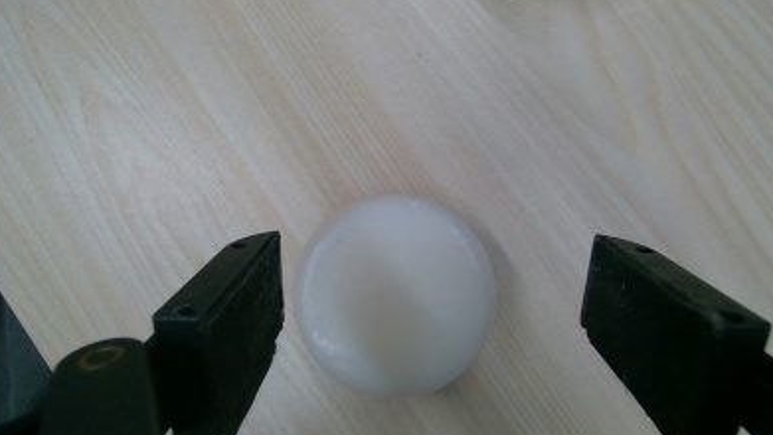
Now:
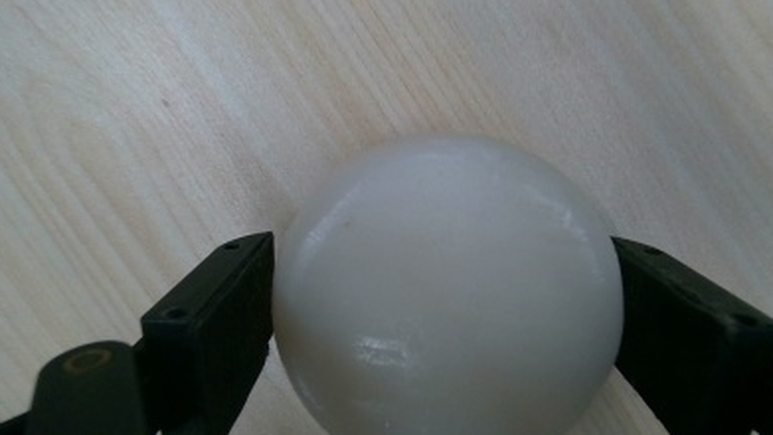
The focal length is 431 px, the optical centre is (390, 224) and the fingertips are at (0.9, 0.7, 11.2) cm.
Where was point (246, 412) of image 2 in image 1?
[260, 410]
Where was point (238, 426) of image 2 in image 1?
[259, 424]
